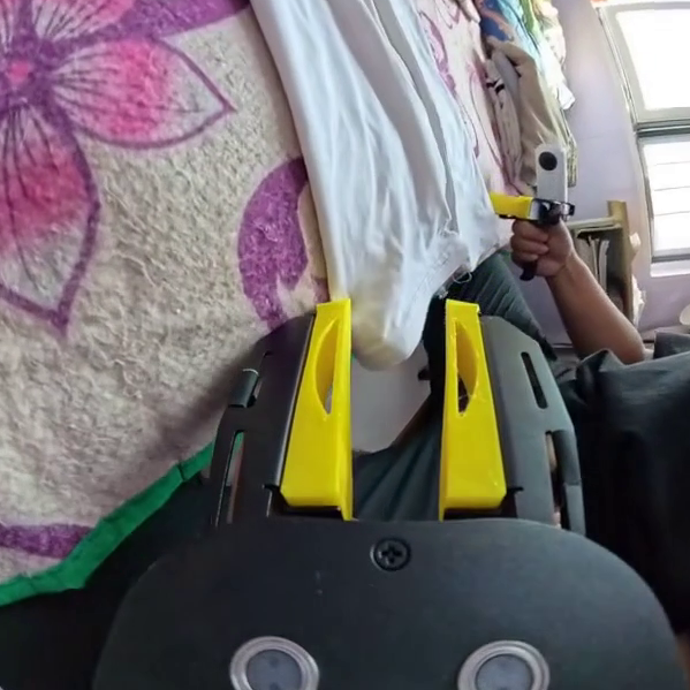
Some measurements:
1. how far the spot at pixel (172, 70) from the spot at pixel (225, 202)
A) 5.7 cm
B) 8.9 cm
A)
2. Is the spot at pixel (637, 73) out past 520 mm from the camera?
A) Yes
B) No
A)
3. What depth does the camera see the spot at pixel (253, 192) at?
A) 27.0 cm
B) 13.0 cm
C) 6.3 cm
B)
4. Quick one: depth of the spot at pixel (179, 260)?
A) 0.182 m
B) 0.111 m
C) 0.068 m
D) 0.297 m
B)
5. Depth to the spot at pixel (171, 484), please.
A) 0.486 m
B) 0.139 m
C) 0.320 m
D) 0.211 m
B)
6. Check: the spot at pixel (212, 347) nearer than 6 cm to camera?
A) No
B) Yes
A)
